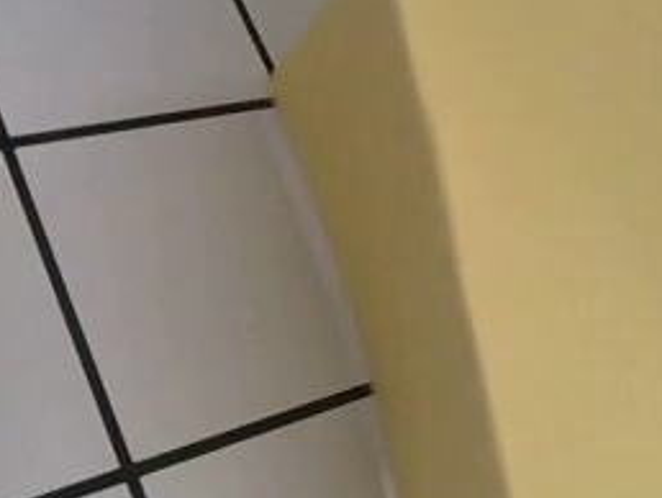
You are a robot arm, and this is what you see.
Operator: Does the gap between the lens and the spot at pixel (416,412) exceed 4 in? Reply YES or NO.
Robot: YES
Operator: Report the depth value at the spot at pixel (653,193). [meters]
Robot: 0.218 m
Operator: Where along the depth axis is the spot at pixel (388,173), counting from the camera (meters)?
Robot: 0.256 m
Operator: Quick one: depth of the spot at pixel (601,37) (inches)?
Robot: 8.8 in
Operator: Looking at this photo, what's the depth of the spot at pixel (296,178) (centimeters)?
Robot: 32.8 cm
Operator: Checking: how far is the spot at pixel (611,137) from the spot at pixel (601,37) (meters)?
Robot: 0.022 m
